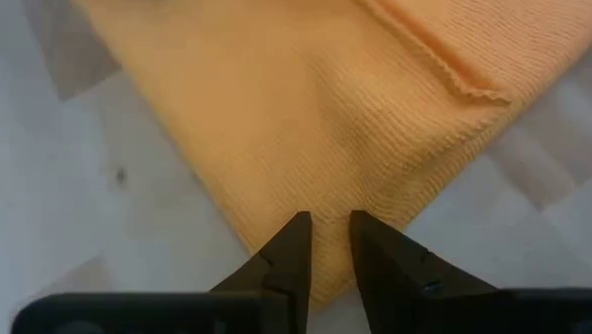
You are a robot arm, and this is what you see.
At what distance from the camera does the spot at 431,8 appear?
Roughly 5.2 in from the viewpoint.

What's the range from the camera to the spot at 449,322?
Roughly 2.1 in from the viewpoint.

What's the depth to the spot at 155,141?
It's about 5.2 in away.

